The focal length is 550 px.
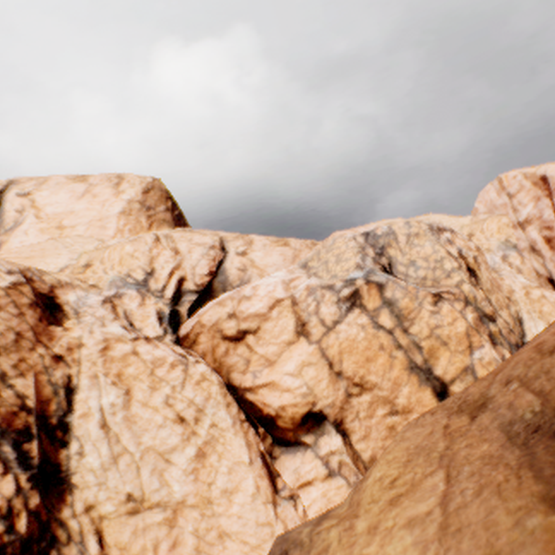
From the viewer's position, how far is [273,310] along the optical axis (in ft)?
109

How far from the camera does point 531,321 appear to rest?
3951cm

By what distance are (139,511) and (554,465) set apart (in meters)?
24.0

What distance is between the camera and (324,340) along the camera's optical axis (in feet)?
104

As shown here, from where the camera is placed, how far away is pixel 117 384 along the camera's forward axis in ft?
90.3

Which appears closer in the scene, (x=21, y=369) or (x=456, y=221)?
(x=21, y=369)

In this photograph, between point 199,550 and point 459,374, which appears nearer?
point 199,550

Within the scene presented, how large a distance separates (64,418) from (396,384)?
56.6 ft

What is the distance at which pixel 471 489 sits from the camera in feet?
12.1

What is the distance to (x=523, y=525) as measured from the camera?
3.21m

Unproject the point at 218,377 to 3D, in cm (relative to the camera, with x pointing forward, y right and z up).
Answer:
(3102, -310, -566)

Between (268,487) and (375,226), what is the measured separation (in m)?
19.5

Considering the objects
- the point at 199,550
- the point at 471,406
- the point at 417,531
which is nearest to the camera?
the point at 417,531

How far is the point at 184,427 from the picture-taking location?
27899 millimetres

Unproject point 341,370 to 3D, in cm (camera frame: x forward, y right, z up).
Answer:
(3098, 380, -542)

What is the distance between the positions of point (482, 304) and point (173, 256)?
20.1 m

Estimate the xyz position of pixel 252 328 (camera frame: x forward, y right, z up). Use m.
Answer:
(32.82, -1.28, -3.08)

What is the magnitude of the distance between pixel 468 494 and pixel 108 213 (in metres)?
63.9

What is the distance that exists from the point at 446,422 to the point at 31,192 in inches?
2702

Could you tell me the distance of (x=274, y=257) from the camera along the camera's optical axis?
3936 centimetres

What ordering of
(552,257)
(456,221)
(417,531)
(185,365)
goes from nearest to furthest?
(417,531), (185,365), (552,257), (456,221)

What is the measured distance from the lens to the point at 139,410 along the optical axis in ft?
89.7

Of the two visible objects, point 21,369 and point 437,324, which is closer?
point 21,369
